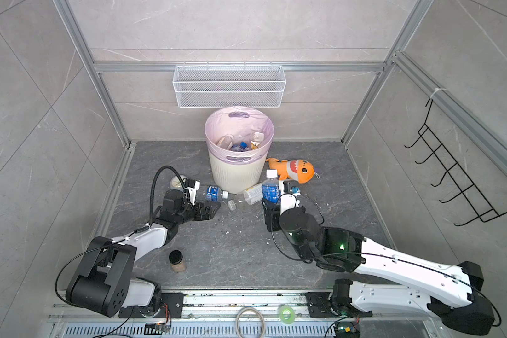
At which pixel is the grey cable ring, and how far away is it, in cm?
(249, 308), 73.1 cm
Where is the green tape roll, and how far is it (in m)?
(290, 320), 0.721 m
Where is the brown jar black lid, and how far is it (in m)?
(175, 257), 0.766 m
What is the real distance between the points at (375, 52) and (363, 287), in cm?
85.0
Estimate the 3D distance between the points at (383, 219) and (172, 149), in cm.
103.3
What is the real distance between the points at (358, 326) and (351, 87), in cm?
91.0
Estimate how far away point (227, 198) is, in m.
0.98
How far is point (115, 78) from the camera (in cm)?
98.6
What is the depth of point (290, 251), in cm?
86.8
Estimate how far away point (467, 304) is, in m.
0.41
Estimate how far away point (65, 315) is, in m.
0.74
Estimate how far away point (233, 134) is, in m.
1.03
